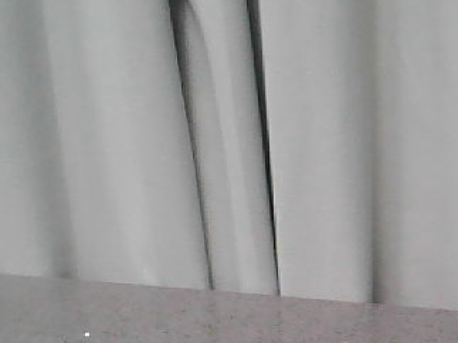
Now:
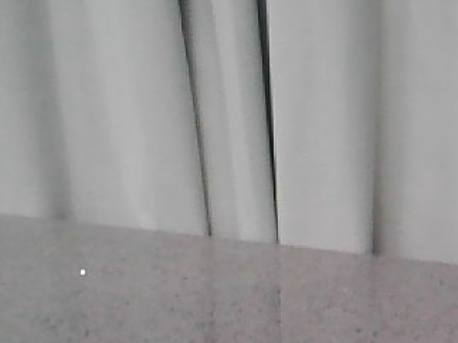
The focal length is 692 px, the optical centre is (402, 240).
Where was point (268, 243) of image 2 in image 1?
[269, 295]
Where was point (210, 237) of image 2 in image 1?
[212, 291]
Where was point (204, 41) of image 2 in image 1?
[201, 101]
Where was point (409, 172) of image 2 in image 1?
[405, 221]
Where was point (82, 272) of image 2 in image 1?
[86, 335]
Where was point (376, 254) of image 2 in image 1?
[376, 303]
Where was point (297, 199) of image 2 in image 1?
[296, 251]
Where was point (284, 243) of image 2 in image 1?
[285, 294]
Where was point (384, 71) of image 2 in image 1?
[378, 124]
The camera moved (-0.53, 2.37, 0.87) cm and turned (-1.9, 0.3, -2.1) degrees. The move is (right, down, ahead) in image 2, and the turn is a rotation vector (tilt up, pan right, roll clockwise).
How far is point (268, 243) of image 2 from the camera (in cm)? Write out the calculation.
Match in image 1: (269, 295)
Lens distortion: small
Corrected for the turn = (269, 295) rotated by (1.9, -0.3, 2.1) degrees = (264, 267)
Parallax in y = 267 - 243 = 24 px
Pixels from centre = 267 - 240 = 27 px
Depth = (focal length * move down - pixels from centre * move ahead) / parallax = (692 * 2.37 - 27 * 0.87) / 24 = (1640.04 - 23.49) / 24 = 1616.55 / 24 = 67.4 cm
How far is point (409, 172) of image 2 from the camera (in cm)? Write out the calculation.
Match in image 1: (405, 221)
Lens distortion: small
Corrected for the turn = (405, 221) rotated by (1.9, -0.3, 2.1) degrees = (402, 198)
Parallax in y = 198 - 172 = 26 px
Pixels from centre = 198 - 240 = -42 px
Depth = (focal length * move down - pixels from centre * move ahead) / parallax = (692 * 2.37 - (-42) * 0.87) / 26 = (1640.04 - (-36.54)) / 26 = 1676.58 / 26 = 64.5 cm
